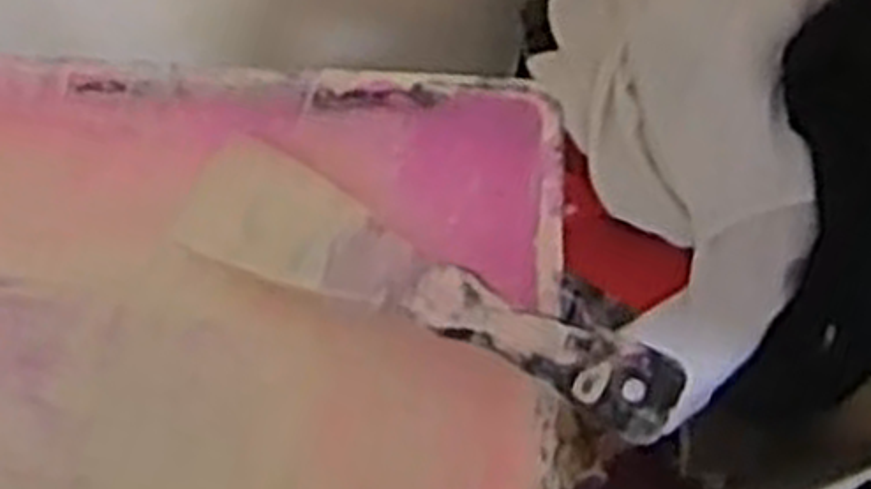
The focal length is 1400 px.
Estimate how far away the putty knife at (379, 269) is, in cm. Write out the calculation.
Opposite edges: (196, 184), (667, 419)
Actual size across the line of sight ≈ 18.8 cm
Apparent size = √((667 - 196)² + (419 - 184)²) = 526 px
Depth = focal length × actual size / apparent size = 1400 × 18.8 / 526 = 50.0 cm
